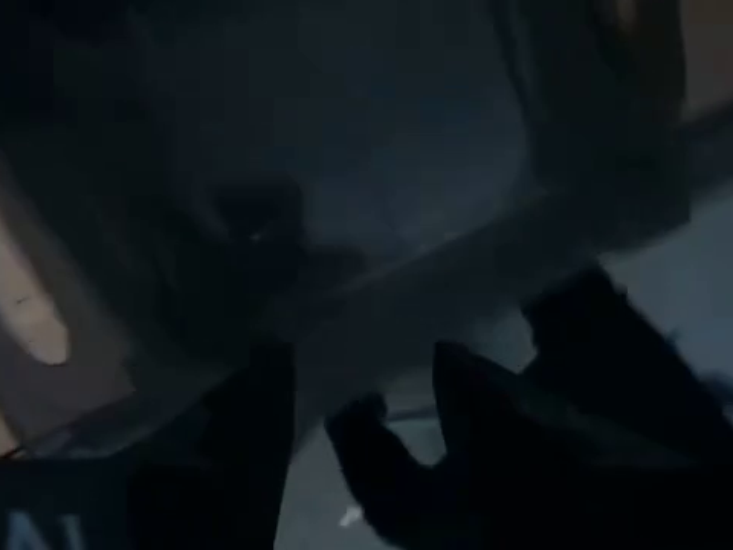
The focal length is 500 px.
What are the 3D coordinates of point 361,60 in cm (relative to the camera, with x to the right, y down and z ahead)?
(-0.3, -10.6, 24.4)

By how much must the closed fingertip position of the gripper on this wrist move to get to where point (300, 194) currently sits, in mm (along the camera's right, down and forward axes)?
(-36, -62, 146)

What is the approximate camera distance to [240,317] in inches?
10.43

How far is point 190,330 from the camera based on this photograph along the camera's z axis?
25.8 cm

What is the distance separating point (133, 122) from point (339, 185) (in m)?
0.104

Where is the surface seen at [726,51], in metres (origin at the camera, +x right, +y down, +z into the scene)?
(0.217, -0.136, 0.318)

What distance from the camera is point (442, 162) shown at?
10.92 inches

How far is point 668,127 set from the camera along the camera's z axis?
12.72 inches

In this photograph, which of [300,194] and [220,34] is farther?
[300,194]

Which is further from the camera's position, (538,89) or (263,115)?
(538,89)

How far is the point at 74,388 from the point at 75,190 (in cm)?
10.5

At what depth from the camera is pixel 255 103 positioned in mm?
234

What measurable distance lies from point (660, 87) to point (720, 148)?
0.236 ft

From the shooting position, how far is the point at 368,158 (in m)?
0.262

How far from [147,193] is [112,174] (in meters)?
0.017

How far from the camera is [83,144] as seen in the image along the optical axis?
0.214 metres

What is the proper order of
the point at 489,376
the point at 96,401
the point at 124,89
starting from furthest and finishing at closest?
the point at 96,401, the point at 124,89, the point at 489,376

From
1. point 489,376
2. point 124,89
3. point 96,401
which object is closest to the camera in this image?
point 489,376

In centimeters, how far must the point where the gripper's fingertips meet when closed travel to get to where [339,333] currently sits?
18.1

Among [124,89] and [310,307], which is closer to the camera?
[124,89]

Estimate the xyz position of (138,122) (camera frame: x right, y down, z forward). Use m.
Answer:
(-0.105, -0.070, 0.219)

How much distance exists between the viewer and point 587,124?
302mm

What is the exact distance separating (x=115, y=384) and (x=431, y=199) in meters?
0.200

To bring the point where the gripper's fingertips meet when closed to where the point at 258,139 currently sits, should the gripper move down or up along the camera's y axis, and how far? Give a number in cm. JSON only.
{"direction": "up", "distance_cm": 8.7}

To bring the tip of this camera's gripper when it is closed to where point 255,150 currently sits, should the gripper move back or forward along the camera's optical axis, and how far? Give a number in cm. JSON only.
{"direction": "forward", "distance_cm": 13.1}

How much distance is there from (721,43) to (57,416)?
0.439 m

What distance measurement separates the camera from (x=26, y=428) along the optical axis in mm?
245
